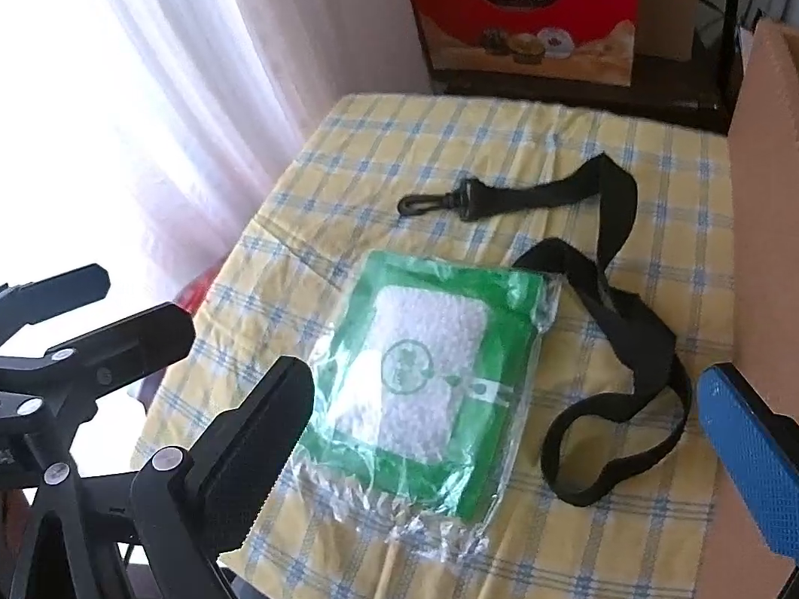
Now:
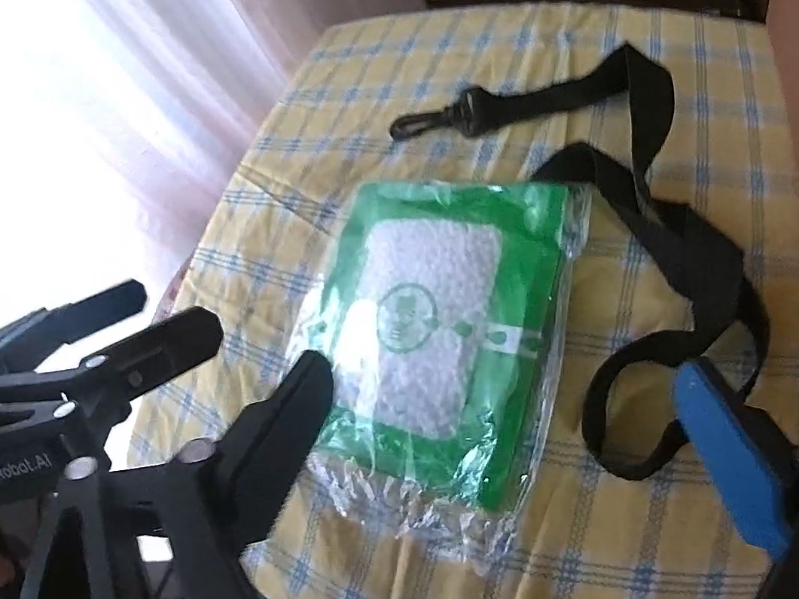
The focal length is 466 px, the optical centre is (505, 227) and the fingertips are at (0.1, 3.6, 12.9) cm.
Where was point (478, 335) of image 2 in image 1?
[464, 386]
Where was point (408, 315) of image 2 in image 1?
[408, 365]
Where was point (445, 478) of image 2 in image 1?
[430, 495]
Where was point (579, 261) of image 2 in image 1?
[547, 334]
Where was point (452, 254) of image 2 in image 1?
[447, 320]
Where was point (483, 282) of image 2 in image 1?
[471, 344]
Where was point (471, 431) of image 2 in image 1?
[453, 459]
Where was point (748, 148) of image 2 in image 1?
[695, 249]
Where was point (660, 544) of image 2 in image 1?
[597, 558]
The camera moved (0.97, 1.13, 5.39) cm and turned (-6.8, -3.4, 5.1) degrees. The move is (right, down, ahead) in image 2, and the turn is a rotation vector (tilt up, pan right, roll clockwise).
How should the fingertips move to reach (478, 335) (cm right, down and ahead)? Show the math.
Same point in image 1: (464, 386)
Lens distortion: small
With the camera's turn undone = (464, 386) rotated by (6.8, 3.4, -5.1) degrees = (504, 328)
Disparity in x = 504 - 478 = 26 px
Pixels from centre = 504 - 505 = -1 px
Depth = (focal length * move right - pixels from centre * move ahead) / disparity = (466 * 0.97 - (-1) * 5.39) / 26 = (452.02 - (-5.39)) / 26 = 457.41 / 26 = 17.6 cm
Right of the camera = (x - centre x) * depth / focal length = (478 - 505) * 17.6 / 466 = -1.0 cm
Down from the camera = (y - centre y) * depth / focal length = (335 - 227) * 17.6 / 466 = 4.1 cm
Offset = (right, down, depth) - fingertips = (-1.0, 4.1, 17.6) - (0.1, 3.6, 12.9) = (-1.1, 0.5, 4.7) cm
Between the fingers? no
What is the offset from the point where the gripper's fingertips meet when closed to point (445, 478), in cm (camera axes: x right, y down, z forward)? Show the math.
Same point in image 1: (430, 495)
Lens distortion: too large to triangulate
Depth ~ 16.1 cm
Right of the camera ~ -2.3 cm
Down from the camera ~ 9.8 cm
Offset = (right, down, depth) - fingertips = (-2.3, 9.8, 16.1) - (0.1, 3.6, 12.9) = (-2.4, 6.2, 3.2) cm
Between the fingers? no
